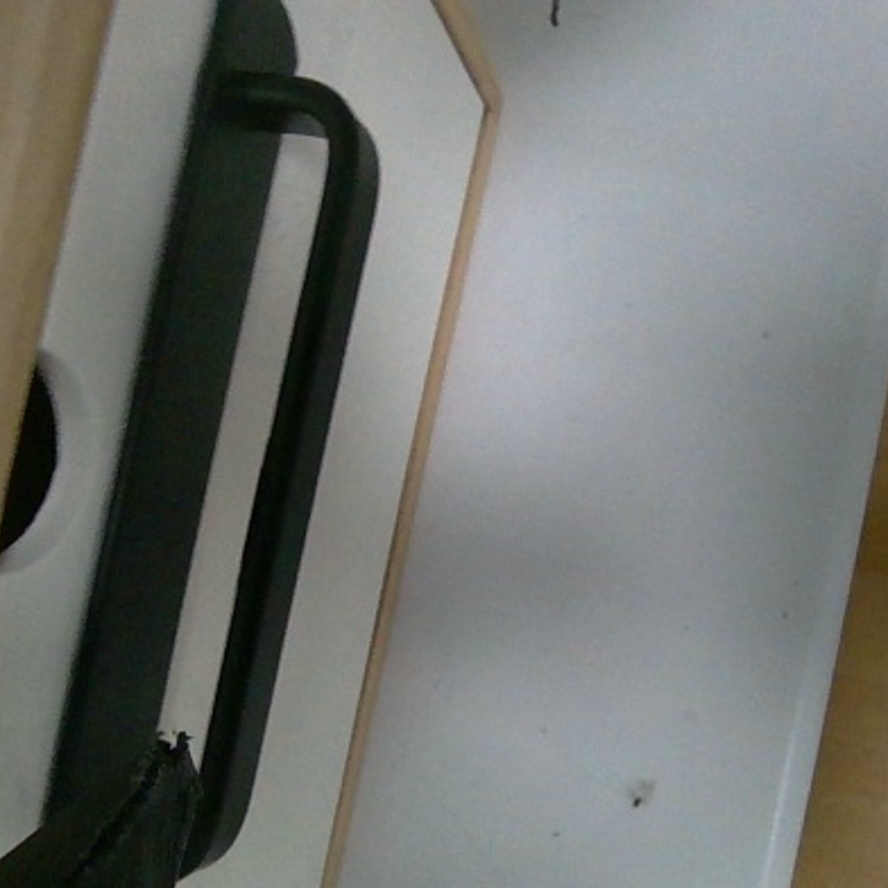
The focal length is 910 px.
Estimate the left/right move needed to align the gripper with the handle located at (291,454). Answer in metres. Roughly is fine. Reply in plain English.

The off-center distance of the handle located at (291,454) from the gripper centerline is 0.04 metres to the left.

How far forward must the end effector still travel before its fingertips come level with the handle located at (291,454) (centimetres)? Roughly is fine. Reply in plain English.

Measured along the approach axis, the fingertips are short of the handle located at (291,454) by 9 centimetres.

